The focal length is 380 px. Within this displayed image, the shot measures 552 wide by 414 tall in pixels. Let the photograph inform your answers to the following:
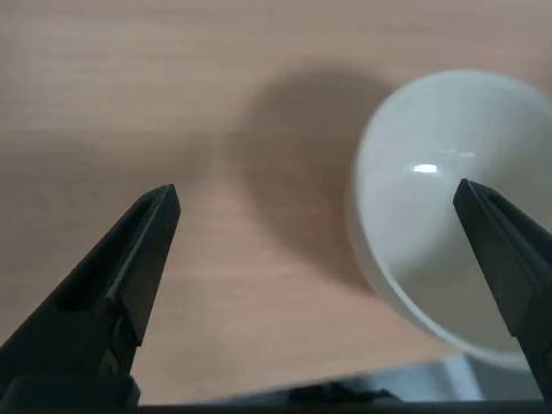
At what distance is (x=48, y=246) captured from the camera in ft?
0.510

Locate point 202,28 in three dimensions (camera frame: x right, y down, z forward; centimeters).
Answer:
(-3.8, -9.4, 20.1)

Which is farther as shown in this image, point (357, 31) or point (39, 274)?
point (357, 31)

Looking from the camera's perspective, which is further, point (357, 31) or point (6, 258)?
point (357, 31)

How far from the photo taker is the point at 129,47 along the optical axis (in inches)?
7.46

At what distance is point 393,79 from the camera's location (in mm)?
218

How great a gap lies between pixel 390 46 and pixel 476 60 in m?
0.061

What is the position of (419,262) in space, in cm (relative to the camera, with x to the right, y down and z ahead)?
(7.3, 2.8, 18.8)

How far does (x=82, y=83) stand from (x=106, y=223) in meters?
0.070

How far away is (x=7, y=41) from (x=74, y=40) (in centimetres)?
2.8

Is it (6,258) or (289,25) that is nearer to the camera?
(6,258)

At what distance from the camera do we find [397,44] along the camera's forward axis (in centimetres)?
22.6

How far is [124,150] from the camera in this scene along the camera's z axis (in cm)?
17.4

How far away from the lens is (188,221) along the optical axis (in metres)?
0.174

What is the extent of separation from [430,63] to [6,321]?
0.822 feet

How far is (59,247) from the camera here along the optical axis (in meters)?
0.156

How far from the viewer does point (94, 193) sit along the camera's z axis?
165 millimetres

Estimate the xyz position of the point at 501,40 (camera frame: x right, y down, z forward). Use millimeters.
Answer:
(152, -112, 247)

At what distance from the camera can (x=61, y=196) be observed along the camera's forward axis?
6.40 inches

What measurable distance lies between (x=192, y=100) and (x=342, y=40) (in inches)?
3.76

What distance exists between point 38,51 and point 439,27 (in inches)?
8.97
